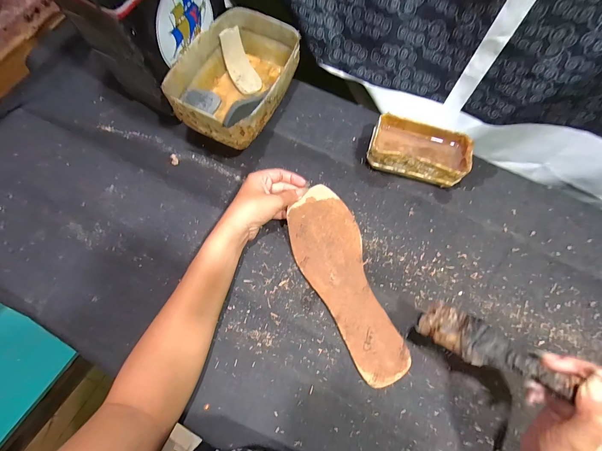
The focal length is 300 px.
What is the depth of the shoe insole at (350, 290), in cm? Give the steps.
Endpoints: (306, 191), (384, 387)
Real span ≈ 25.4 cm
Apparent span = √((384 - 306)² + (387 - 191)²) = 211 px
Depth = focal length × real span / apparent span = 300 × 25.4 / 211 = 36.1 cm
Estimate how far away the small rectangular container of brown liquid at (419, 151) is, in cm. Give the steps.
Endpoints: (370, 138), (472, 166)
Real span ≈ 14.3 cm
Apparent span = √((472 - 370)² + (166 - 138)²) = 106 px
Depth = focal length × real span / apparent span = 300 × 14.3 / 106 = 40.5 cm
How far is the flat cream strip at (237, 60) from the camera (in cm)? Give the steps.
Endpoints: (224, 29), (252, 94)
Real span ≈ 10.4 cm
Apparent span = √((252 - 224)² + (94 - 29)²) = 71 px
Depth = focal length × real span / apparent span = 300 × 10.4 / 71 = 43.9 cm
